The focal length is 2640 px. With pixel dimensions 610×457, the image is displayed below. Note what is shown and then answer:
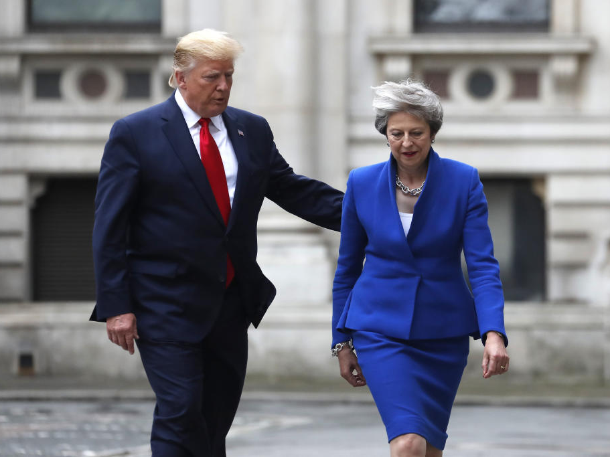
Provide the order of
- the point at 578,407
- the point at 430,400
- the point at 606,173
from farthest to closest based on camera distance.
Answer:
the point at 606,173 → the point at 578,407 → the point at 430,400

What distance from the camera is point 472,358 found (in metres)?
27.4

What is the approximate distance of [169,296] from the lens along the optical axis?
10.2 metres

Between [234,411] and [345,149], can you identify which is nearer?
[234,411]

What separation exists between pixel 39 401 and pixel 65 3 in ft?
26.8

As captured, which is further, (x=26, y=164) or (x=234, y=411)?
(x=26, y=164)

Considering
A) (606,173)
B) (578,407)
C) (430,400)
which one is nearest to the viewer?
(430,400)

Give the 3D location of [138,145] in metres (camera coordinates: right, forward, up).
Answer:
(-0.65, 10.29, 0.32)

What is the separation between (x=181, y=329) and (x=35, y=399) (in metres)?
15.0

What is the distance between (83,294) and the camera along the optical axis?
1257 inches

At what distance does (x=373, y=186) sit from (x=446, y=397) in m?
0.87

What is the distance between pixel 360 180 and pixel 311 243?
19.0 m

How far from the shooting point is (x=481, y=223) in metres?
9.97

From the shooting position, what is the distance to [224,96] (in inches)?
405

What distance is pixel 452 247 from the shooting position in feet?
32.7

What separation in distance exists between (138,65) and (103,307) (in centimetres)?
2130

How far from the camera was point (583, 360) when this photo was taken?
90.1 feet

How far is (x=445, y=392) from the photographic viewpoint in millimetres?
9882

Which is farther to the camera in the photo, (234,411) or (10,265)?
(10,265)

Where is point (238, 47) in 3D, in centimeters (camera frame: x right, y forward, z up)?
(-26, 1033, 71)

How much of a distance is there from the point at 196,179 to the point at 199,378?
30.5 inches

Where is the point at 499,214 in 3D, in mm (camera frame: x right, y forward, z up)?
(2292, 31092, 165)

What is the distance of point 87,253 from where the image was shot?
104ft
